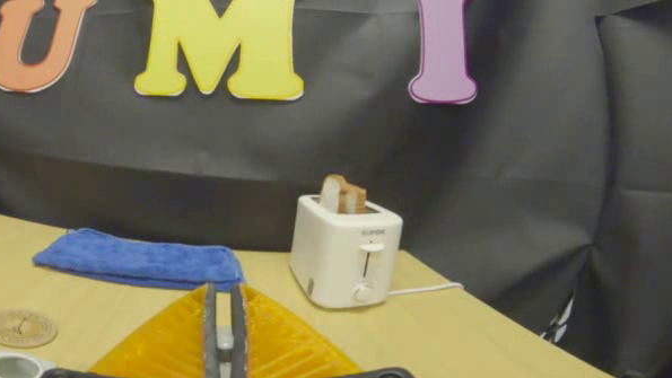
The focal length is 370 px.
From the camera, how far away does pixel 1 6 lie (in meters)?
0.544

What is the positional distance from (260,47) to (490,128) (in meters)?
0.483

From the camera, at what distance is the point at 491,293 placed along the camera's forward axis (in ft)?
2.335

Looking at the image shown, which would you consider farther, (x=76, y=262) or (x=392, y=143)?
(x=392, y=143)

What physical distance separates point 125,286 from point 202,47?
527 millimetres

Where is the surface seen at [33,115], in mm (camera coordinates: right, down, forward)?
(-665, -162, 590)

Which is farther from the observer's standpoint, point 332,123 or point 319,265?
point 332,123

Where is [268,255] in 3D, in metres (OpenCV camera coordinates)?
(-0.128, 0.153, 0.713)

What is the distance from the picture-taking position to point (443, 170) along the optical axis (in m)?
0.691

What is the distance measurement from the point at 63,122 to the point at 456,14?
0.856 m

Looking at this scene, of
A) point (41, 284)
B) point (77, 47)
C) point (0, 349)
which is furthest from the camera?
point (77, 47)

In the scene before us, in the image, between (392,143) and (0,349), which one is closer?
(0,349)

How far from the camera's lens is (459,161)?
681 millimetres

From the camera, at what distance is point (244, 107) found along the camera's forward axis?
0.652 m

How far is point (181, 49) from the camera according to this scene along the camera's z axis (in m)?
0.632

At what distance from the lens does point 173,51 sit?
0.627 m

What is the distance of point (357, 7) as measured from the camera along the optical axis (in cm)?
63.9

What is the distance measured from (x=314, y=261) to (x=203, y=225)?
283mm

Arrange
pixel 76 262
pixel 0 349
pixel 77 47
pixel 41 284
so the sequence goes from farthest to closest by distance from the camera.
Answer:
pixel 77 47
pixel 76 262
pixel 41 284
pixel 0 349

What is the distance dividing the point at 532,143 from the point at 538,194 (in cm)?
11.5

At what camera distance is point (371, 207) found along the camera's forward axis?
58.2 centimetres

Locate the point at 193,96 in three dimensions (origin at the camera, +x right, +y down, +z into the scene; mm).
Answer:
(-271, -200, 640)

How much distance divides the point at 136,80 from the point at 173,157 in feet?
0.661
